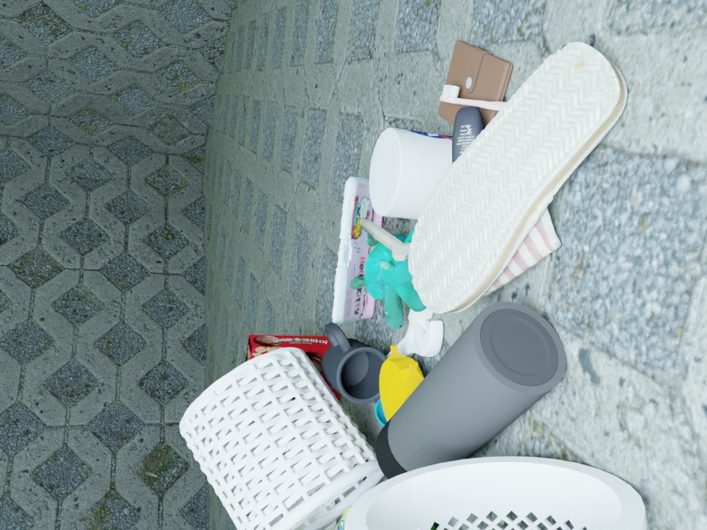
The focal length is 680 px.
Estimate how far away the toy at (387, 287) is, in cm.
79.8
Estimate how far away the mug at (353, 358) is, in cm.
86.3
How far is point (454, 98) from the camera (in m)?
0.637
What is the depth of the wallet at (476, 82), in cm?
70.6
